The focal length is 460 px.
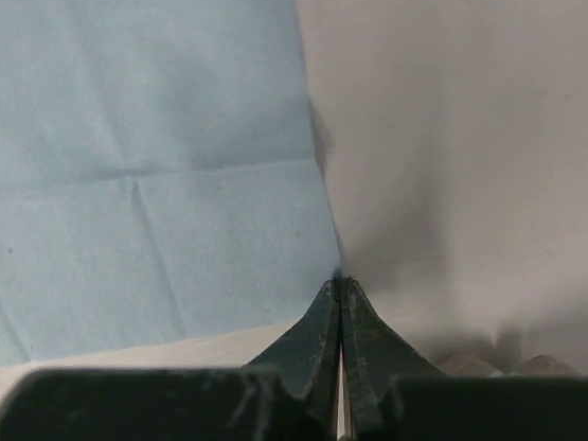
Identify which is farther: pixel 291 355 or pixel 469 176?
pixel 469 176

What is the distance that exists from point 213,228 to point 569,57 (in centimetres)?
11.3

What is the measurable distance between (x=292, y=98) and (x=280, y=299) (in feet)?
0.220

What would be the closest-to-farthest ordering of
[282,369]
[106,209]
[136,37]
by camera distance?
1. [282,369]
2. [136,37]
3. [106,209]

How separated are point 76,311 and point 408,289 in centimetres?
11.2

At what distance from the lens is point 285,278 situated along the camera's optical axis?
0.152 meters

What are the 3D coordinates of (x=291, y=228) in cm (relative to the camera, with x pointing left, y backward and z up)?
(0.0, -14.4, -0.3)

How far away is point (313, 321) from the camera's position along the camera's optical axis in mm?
103

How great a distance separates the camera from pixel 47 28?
12.1cm

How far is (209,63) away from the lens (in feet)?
0.404

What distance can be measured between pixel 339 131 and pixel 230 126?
30mm

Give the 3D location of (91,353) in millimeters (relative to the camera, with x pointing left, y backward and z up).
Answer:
(71, -168, -47)

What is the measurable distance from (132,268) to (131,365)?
0.042m

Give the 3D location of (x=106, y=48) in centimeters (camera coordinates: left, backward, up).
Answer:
(4.7, -12.3, 4.4)

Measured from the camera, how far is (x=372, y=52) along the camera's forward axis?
12.0 cm

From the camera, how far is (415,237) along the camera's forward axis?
0.473 ft

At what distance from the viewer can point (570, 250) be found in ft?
0.473

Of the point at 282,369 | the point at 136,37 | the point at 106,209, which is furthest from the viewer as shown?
the point at 106,209

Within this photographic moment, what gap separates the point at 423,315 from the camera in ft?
0.518

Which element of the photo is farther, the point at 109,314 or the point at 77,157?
the point at 109,314

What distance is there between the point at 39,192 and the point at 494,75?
0.133 m

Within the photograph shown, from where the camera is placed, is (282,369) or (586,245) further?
(586,245)

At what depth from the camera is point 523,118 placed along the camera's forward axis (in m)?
0.126
